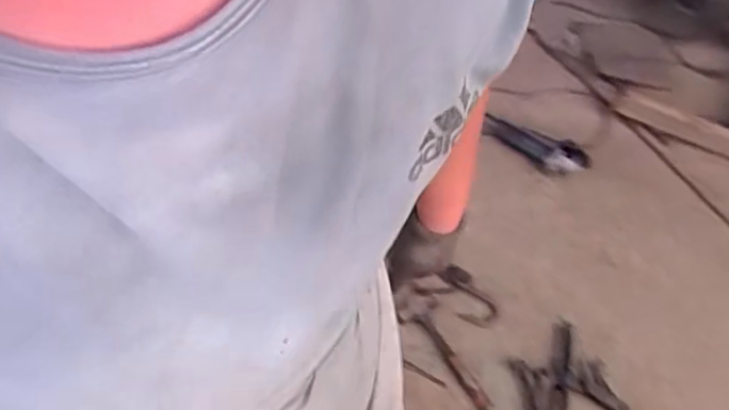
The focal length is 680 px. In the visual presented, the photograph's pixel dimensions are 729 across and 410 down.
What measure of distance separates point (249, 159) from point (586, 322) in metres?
1.721

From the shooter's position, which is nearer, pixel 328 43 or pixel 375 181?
pixel 328 43

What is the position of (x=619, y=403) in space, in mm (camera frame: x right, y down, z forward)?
(625, 487, 1674)

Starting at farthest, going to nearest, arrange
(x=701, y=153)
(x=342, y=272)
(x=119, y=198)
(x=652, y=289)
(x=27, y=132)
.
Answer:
(x=701, y=153) → (x=652, y=289) → (x=342, y=272) → (x=119, y=198) → (x=27, y=132)

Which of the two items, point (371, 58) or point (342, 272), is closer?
point (371, 58)

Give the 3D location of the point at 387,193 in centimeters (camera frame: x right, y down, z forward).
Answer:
(1.2, -0.6, 35.4)

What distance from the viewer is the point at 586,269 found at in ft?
6.388

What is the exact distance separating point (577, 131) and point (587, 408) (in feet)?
3.036

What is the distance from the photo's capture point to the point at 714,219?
2.087 m

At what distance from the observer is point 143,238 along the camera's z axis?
0.930 feet

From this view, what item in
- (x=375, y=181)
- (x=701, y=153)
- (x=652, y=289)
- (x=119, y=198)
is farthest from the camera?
(x=701, y=153)

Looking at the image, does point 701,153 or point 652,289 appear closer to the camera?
point 652,289

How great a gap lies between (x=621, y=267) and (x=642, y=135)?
54.8 cm

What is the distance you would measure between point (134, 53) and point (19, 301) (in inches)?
4.93

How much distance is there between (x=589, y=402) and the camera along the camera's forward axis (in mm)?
1750

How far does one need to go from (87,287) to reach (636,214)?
2.022 m

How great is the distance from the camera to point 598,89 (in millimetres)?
2376

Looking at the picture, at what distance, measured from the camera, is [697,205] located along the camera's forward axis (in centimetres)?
212.9

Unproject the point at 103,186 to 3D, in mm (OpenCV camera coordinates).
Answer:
(-100, -7, 257)

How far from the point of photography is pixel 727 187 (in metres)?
2.171

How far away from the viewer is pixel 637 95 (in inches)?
94.20

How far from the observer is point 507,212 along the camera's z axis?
6.611ft

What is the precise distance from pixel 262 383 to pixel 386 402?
0.318m
